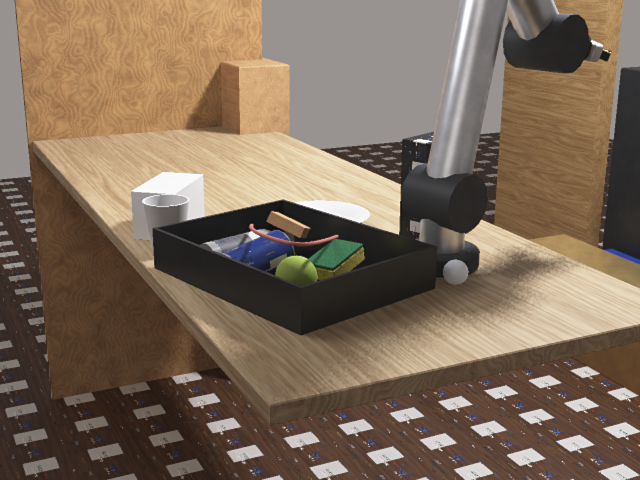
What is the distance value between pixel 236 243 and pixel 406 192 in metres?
0.312

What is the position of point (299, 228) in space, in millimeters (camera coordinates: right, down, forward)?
(-37, -21, 1637)

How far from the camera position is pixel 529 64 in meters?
1.646

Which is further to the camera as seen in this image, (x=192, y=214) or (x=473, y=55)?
(x=192, y=214)

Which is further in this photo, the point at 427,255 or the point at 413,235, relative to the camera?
the point at 413,235

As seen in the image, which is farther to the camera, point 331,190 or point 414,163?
point 331,190

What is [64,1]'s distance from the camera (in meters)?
2.634

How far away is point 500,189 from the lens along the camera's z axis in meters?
4.638

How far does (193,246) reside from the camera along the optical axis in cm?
151.7

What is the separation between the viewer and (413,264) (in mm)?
1483

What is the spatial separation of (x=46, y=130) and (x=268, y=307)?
157.1cm

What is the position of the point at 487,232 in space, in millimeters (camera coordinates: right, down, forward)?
(340, -15, 1847)

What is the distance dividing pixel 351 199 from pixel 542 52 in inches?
24.71

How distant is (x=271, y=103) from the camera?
2829 millimetres

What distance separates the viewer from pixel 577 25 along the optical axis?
63.29 inches

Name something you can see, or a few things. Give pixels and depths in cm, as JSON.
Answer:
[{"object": "sponge", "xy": [337, 258], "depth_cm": 152.1}, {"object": "box", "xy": [288, 224], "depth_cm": 164.0}]

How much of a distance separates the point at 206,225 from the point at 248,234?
0.104 meters

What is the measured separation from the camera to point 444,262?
1.577 metres
